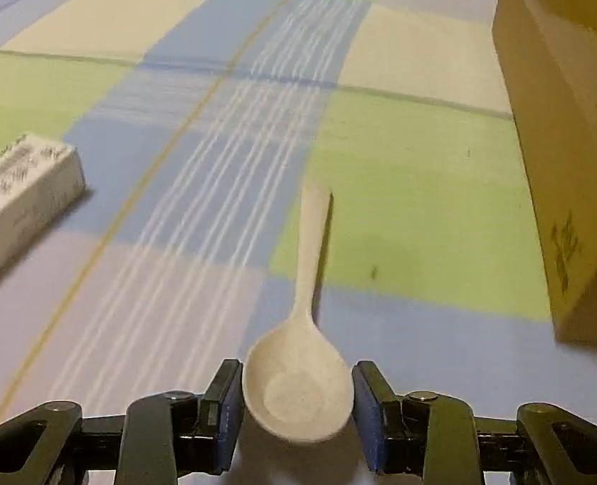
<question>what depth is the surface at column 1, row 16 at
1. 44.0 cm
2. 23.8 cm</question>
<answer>1. 44.0 cm</answer>
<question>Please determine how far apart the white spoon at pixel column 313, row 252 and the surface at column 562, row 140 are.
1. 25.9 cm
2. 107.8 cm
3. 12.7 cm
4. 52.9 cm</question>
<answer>3. 12.7 cm</answer>
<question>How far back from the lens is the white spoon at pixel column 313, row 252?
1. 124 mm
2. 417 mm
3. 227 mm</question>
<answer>3. 227 mm</answer>
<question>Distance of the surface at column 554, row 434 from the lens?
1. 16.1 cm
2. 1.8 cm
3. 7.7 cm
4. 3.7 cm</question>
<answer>3. 7.7 cm</answer>
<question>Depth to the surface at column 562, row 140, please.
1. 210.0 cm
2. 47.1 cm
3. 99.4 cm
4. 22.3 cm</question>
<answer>4. 22.3 cm</answer>
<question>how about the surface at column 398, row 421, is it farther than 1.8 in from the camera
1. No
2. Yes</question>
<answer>2. Yes</answer>
